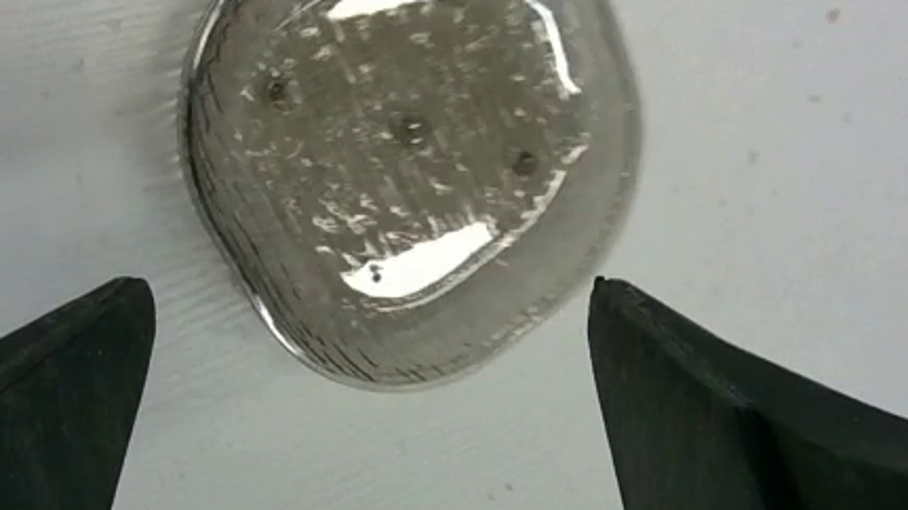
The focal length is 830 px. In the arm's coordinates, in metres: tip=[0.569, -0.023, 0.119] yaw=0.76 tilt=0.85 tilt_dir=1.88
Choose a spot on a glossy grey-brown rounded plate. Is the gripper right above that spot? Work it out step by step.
Glossy grey-brown rounded plate: pixel (409, 95)
Where the gripper would land: (241, 228)
Gap right in the picture ≈ 0.051 m
Gap up in the picture ≈ 0.035 m
Picture right, in the arm's axes = (cos(yaw), sin(yaw)) = (cos(0.76), sin(0.76)) = (0.725, 0.689)
Picture up, in the arm's axes = (-sin(yaw), cos(yaw)) = (-0.689, 0.725)
Move = gap right × picture right + gap up × picture up = 0.051 × (0.725, 0.689) + 0.035 × (-0.689, 0.725) = (0.013, 0.061) m
New position = tip + move = (0.569, -0.023) + (0.013, 0.061) = (0.582, 0.038) m
Distance to move = √(0.013² + 0.061²) = 0.062 m
Lined up (within 0.02 m)? 0.062 ≥ 0.02, so no
